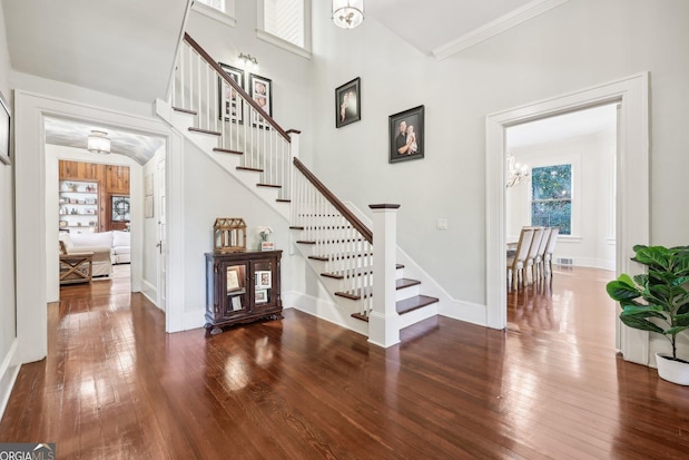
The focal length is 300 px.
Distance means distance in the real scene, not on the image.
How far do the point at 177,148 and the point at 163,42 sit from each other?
3.80 feet

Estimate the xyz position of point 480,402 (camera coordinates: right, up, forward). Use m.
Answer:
(0.87, -1.10, 1.96)

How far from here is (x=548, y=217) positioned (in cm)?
799

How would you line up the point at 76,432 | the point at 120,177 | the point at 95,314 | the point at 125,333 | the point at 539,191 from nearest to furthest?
the point at 76,432, the point at 125,333, the point at 95,314, the point at 539,191, the point at 120,177

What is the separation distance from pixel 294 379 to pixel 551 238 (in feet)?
18.3

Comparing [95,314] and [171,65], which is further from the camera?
[95,314]

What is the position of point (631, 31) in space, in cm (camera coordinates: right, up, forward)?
(237, 163, 254)

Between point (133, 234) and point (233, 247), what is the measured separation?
2.74 metres

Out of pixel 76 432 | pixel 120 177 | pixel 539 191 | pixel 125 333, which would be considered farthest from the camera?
pixel 120 177

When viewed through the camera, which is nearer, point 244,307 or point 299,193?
point 244,307

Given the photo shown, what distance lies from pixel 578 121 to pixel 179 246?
297 inches

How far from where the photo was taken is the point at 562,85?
9.47 ft

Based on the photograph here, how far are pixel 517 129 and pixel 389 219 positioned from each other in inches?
215

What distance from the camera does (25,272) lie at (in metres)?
2.53

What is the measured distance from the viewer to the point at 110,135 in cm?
368

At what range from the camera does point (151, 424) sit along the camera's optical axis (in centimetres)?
174

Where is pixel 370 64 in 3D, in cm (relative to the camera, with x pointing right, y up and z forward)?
(39, 255, 468)

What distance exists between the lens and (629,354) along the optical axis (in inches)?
101

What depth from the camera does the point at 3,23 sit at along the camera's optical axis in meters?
2.08

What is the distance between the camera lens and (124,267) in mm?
8110

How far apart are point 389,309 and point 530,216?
715cm

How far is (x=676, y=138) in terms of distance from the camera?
2375 mm

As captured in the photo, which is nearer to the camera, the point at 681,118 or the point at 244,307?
the point at 681,118
